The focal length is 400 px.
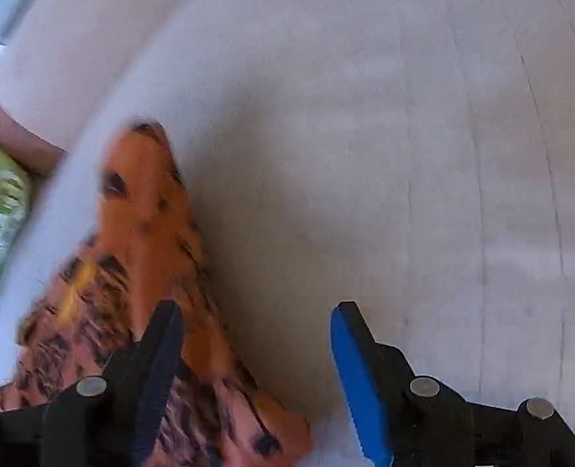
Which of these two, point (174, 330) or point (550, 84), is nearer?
point (174, 330)

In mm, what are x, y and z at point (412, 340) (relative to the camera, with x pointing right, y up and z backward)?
(59, -50, -181)

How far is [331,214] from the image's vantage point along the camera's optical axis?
23.5 centimetres

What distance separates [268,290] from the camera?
0.247m

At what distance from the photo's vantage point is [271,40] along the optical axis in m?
0.340

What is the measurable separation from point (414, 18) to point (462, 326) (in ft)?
0.644

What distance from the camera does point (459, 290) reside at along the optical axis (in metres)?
0.173

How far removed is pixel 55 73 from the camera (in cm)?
55.1

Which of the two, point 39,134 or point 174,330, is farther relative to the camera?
point 39,134

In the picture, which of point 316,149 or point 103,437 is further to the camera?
point 316,149

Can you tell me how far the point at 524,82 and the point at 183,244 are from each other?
205mm

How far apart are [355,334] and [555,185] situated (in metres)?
0.124

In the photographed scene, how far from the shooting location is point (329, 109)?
0.868 feet

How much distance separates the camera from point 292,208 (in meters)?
0.257

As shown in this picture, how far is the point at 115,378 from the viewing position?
0.080 meters

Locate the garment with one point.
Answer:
(146, 265)

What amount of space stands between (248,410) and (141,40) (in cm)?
58.6

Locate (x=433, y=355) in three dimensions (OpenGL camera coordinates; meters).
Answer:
(0.067, -0.056, -0.171)
